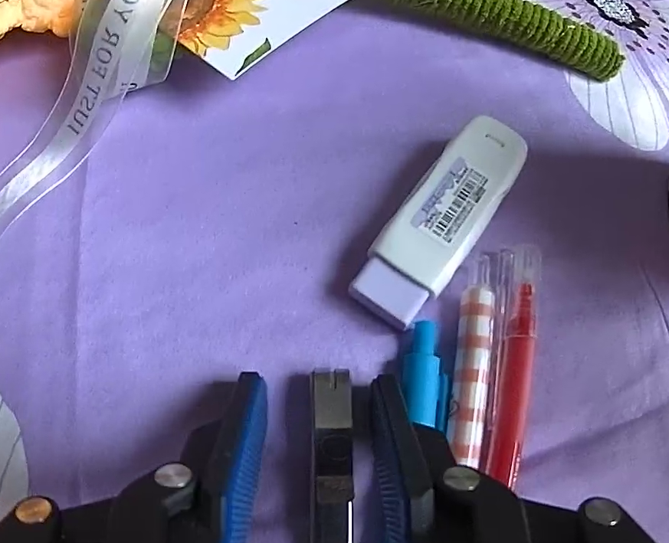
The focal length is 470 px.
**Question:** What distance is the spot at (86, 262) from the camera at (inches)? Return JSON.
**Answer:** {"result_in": 5.5}

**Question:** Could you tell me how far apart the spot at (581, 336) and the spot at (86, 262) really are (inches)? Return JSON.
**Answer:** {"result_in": 6.4}

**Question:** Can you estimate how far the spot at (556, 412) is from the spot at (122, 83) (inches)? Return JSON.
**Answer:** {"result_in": 7.3}

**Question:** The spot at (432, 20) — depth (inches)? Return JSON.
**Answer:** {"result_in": 7.7}

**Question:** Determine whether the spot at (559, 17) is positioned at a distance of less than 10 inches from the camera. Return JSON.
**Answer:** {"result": true}

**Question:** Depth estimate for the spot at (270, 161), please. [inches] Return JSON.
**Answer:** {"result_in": 6.2}

